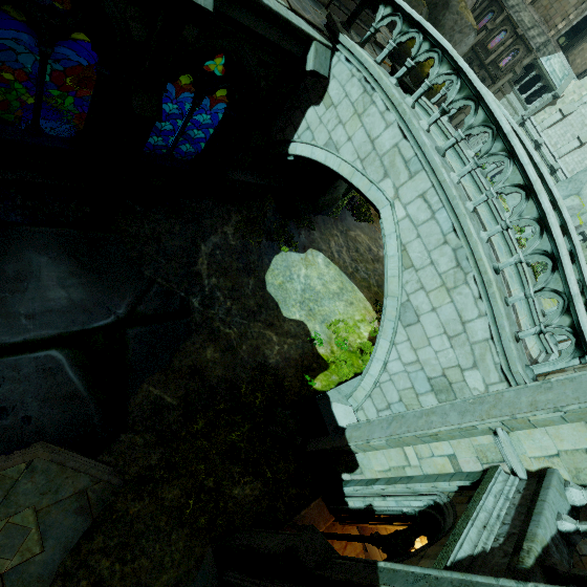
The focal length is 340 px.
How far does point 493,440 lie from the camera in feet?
21.0

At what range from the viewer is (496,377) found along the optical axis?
6486 millimetres

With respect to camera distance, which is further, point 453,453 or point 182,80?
point 182,80

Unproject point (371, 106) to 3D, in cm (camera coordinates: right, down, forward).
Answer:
(180, -427, 781)

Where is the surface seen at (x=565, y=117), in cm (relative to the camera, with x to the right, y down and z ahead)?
(2766, -1773, 3414)

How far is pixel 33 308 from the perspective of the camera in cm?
772

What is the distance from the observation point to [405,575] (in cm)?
441

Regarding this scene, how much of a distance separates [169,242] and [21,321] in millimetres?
4267

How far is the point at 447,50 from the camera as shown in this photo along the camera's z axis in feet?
22.0

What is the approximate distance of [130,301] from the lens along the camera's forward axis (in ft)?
30.1

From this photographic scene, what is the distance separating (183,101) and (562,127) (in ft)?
121

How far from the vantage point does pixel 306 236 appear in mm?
14794

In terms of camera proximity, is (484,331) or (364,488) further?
(364,488)

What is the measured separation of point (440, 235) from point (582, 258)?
3.85 metres

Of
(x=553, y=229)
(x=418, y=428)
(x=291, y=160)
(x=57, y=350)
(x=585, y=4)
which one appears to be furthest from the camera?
(x=585, y=4)

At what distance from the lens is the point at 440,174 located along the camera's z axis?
6723mm

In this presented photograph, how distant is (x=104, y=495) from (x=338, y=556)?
4.77 meters

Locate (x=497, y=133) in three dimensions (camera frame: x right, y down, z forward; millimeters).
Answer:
(3826, -2974, 6309)

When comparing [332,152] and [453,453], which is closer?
[453,453]

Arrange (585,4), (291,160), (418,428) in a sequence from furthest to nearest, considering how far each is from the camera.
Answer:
(585,4) > (291,160) > (418,428)

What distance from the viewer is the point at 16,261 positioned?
26.0 feet

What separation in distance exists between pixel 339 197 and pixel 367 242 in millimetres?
5209

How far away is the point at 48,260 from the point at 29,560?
619cm
